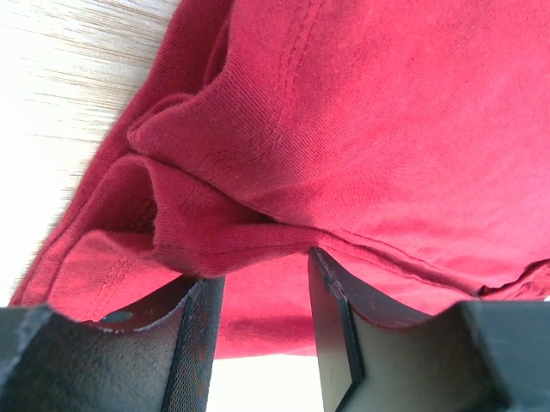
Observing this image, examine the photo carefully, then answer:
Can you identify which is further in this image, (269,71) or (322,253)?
(322,253)

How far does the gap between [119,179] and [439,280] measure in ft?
0.834

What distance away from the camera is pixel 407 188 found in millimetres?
172

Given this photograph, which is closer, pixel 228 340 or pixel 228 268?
pixel 228 268

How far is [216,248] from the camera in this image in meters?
0.118

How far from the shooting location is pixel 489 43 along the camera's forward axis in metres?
0.130

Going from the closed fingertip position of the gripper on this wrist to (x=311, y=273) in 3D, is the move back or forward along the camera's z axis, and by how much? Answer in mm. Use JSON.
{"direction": "back", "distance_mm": 19}

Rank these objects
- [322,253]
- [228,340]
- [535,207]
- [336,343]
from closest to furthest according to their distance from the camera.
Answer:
1. [336,343]
2. [322,253]
3. [228,340]
4. [535,207]

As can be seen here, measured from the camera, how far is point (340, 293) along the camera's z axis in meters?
0.089

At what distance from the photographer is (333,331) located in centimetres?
8.8

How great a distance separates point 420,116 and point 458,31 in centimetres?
3.3

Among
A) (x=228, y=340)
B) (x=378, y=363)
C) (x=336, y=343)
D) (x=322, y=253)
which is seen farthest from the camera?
(x=228, y=340)

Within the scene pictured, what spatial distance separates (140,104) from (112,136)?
0.013m

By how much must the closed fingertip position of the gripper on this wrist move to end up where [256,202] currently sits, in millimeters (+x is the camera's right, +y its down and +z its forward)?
(-4, -20, -22)

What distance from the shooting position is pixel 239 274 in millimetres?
162

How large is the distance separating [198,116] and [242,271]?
0.088 metres

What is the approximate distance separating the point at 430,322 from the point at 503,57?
142mm

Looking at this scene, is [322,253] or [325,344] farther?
[322,253]

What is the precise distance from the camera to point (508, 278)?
1.110 ft

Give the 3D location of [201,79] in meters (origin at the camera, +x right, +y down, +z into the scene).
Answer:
(-0.021, -0.037, 0.097)

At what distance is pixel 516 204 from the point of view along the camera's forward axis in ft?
0.796

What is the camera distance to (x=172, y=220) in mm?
104

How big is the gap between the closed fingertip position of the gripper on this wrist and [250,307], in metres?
0.052

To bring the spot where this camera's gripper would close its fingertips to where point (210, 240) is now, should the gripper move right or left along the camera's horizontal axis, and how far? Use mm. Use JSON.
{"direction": "left", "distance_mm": 19}

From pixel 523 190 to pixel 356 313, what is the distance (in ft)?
0.733

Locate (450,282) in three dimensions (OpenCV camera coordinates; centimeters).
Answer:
(14.9, 6.4, 28.6)

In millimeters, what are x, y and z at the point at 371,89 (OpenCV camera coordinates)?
(34, -42, 120)
